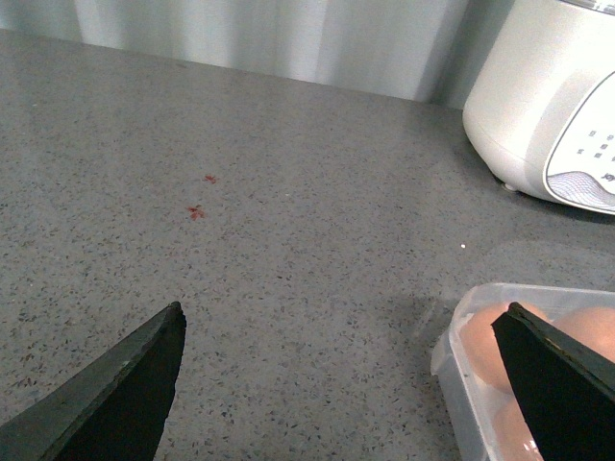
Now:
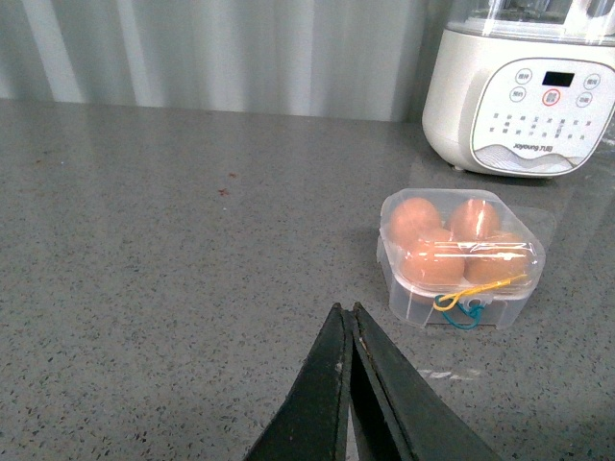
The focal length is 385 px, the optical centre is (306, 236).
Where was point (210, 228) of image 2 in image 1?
[173, 288]
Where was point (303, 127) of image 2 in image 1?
[305, 99]
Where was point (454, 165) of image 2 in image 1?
[505, 183]
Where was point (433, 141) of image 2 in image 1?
[481, 145]
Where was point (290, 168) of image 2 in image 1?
[292, 170]
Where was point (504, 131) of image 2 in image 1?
[597, 155]
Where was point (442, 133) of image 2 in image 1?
[499, 139]
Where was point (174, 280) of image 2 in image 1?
hidden
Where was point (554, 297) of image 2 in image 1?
out of view
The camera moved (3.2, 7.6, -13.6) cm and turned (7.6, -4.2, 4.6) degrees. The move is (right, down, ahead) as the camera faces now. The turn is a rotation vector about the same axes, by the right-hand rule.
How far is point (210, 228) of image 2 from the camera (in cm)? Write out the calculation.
Same point in image 1: (173, 288)
Lens distortion: small
Corrected for the turn = (173, 288) rotated by (-7.6, 4.2, -4.6) degrees = (207, 349)
Parallax in y = 349 - 228 = 121 px
Pixels from centre = 349 - 236 = 113 px
Depth = (focal length * move down - pixels from centre * move ahead) / parallax = (385 * 7.6 - 113 * (-13.6)) / 121 = (2926 - (-1536.8)) / 121 = 4462.8 / 121 = 36.9 cm
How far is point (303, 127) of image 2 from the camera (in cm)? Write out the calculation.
Same point in image 1: (305, 99)
Lens distortion: small
Corrected for the turn = (305, 99) rotated by (-7.6, 4.2, -4.6) degrees = (324, 153)
Parallax in y = 153 - 127 = 26 px
Pixels from centre = 153 - 236 = -83 px
Depth = (focal length * move down - pixels from centre * move ahead) / parallax = (385 * 7.6 - (-83) * (-13.6)) / 26 = (2926 - 1128.8) / 26 = 1797.2 / 26 = 69.1 cm
